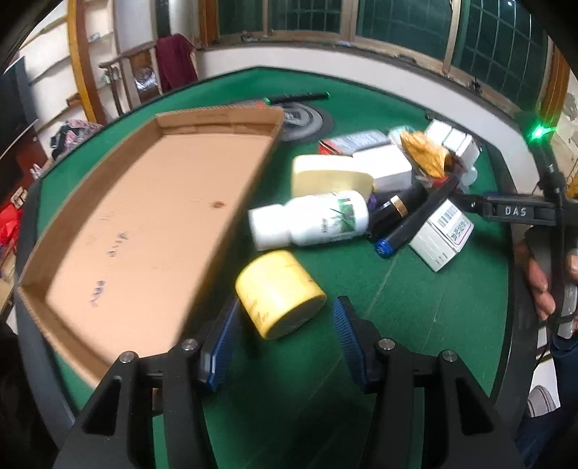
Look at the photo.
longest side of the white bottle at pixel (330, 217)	8.0 cm
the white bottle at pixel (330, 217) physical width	3.3 cm
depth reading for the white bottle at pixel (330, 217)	14.1 cm
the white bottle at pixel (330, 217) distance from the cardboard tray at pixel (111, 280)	16.9 cm
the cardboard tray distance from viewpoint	12.9 cm
